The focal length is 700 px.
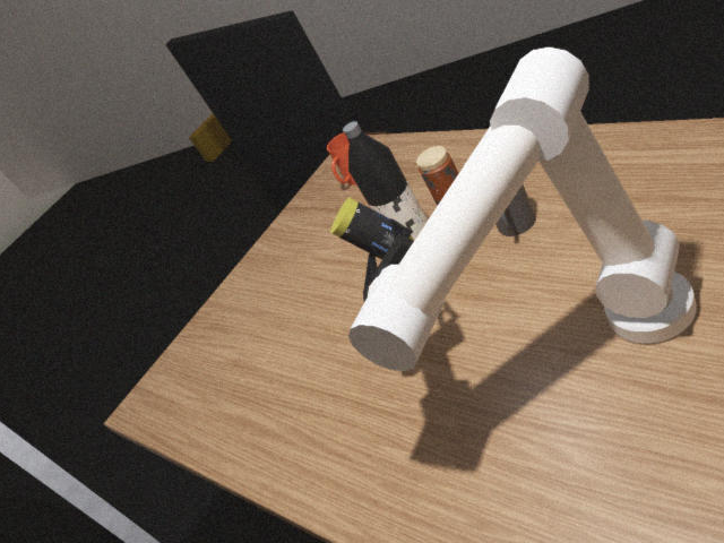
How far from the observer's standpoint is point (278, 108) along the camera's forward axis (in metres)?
2.609

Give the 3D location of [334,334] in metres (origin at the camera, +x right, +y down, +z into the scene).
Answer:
(-0.055, 0.124, 1.378)

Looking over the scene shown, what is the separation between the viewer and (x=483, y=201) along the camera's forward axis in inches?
33.94

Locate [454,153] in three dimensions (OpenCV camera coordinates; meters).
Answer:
(0.217, -0.278, 1.646)

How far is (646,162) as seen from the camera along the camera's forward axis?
131.5cm

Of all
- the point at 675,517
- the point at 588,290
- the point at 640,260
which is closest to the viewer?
the point at 675,517

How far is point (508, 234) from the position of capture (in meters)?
1.342

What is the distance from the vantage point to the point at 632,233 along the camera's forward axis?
94.2cm

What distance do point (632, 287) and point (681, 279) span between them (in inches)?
4.83

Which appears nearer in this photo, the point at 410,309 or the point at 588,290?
the point at 410,309

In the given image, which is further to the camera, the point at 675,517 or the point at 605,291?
the point at 605,291

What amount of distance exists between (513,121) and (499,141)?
29mm

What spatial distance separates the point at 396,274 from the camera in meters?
0.908

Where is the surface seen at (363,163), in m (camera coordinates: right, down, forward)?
(0.003, -0.198, 1.283)

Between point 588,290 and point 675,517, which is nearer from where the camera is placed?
point 675,517

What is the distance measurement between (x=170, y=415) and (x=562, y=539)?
2.788 feet

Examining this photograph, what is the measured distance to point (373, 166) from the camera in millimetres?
1282

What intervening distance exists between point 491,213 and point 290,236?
0.914 m

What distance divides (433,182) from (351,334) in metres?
0.633

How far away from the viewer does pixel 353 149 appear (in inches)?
50.54

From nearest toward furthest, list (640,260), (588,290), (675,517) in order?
(675,517) → (640,260) → (588,290)

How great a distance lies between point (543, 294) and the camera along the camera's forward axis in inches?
47.11

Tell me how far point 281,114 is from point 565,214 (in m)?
1.562
